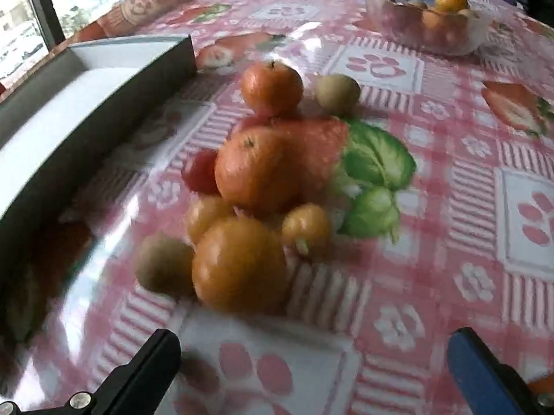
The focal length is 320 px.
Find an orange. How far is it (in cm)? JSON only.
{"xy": [241, 274], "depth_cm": 10.0}
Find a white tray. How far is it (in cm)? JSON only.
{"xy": [72, 92], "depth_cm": 23.1}
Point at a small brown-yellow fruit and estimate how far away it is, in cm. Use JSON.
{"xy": [335, 92], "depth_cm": 17.1}
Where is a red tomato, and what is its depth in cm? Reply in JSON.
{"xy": [198, 174], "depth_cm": 14.3}
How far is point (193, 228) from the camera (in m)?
0.124
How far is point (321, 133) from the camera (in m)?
0.178
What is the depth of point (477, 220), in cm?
14.4
